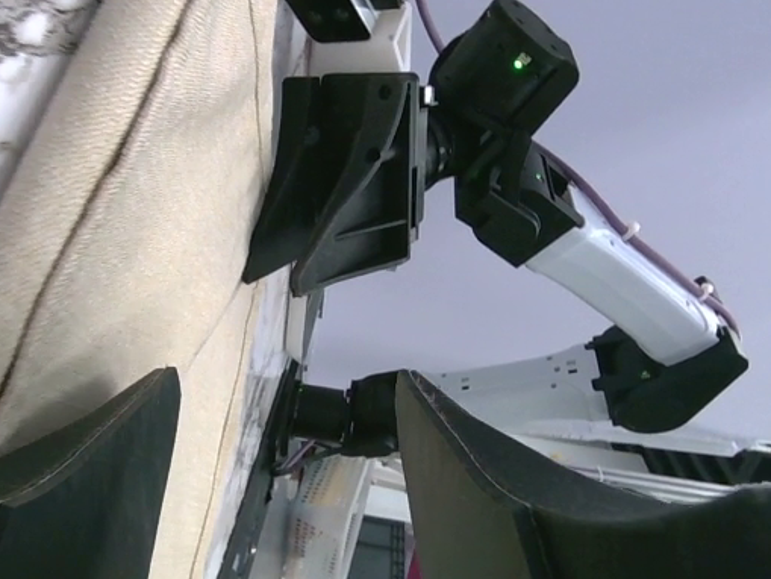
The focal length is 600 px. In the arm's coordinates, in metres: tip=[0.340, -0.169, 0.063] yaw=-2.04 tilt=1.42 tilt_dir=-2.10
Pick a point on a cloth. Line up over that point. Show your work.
Cloth: pixel (100, 281)
Going straight down, the gripper lands at: (110, 359)
Gap right in the picture ~ 0.007 m
Gap up in the picture ~ 0.025 m
Picture right, in the arm's axes = (cos(yaw), sin(yaw)) = (cos(-2.04), sin(-2.04)) = (-0.452, -0.892)
Picture up, in the arm's axes = (-sin(yaw), cos(yaw)) = (0.892, -0.452)
Move = gap right * picture right + gap up * picture up = 0.007 * (-0.452, -0.892) + 0.025 * (0.892, -0.452) = (0.019, -0.018) m
Goal = tip + move = (0.340, -0.169) + (0.019, -0.018) = (0.359, -0.187) m
Length of the move = sqrt(0.019**2 + (-0.018)**2) = 0.026 m
Lined up already (within 0.02 m)? 0.026 >= 0.02, so no
